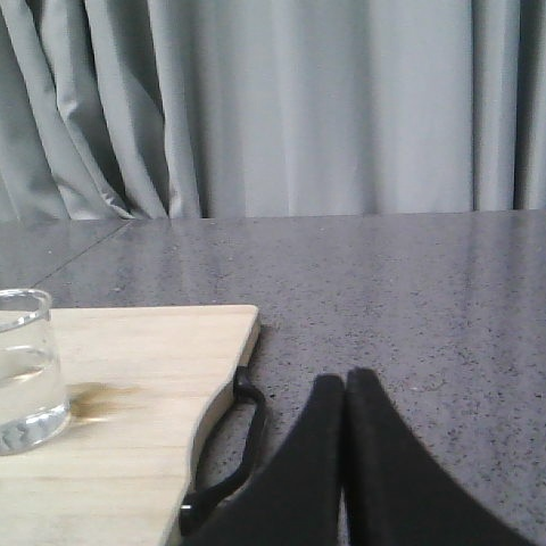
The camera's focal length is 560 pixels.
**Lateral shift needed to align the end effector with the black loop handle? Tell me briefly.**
Roughly 59 mm left for the black loop handle.

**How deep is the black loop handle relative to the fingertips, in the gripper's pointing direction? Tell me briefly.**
Still 79 mm.

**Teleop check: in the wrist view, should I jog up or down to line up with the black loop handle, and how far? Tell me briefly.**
Nudge it 99 mm down.

